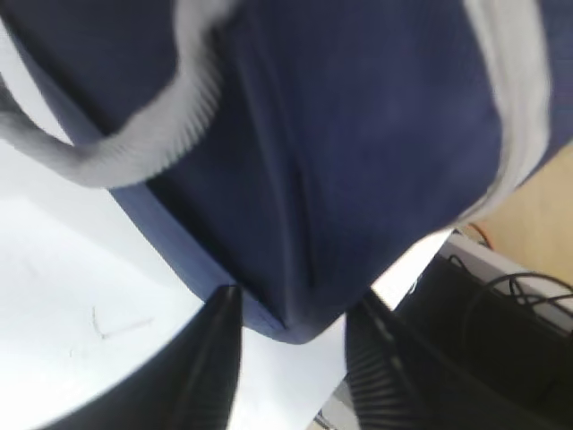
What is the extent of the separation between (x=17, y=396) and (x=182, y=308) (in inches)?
4.29

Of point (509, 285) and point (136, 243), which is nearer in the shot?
point (136, 243)

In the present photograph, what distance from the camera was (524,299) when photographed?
689mm

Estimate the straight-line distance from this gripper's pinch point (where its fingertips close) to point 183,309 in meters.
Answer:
0.19

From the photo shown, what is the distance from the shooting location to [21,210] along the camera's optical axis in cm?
27.3

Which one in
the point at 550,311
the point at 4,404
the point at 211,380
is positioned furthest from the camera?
the point at 550,311

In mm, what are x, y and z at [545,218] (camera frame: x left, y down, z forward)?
(-817, 55, 1402)

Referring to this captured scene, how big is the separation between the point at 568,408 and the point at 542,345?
9.1 centimetres

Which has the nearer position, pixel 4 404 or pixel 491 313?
pixel 4 404

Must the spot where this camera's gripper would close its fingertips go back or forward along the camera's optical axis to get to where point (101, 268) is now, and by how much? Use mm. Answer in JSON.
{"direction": "forward", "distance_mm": 162}

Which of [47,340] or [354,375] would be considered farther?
[47,340]

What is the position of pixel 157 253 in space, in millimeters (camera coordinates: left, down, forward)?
(85, 35, 290)

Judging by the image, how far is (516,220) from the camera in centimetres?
138.3

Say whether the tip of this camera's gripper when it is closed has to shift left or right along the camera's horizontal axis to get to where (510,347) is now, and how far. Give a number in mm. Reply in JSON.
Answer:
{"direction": "right", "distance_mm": 333}

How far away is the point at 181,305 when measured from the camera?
0.29 meters

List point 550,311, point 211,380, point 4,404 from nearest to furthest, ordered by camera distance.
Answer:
point 211,380
point 4,404
point 550,311

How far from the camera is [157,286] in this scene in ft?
0.95

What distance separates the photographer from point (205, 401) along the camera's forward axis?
0.07 meters

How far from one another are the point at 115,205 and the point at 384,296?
19.9 centimetres

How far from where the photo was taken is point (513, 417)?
0.206 feet

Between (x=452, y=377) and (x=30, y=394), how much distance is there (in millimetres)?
285

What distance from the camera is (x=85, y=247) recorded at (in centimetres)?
28.0

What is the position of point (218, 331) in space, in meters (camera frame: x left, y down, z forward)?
(0.014, 0.027, 0.092)

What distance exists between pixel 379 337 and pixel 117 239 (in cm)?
23.3

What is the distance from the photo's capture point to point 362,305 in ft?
0.34

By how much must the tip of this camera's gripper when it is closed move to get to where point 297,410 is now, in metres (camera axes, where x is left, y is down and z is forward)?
(-0.006, 0.115, 0.190)

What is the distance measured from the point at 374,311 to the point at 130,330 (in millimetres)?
230
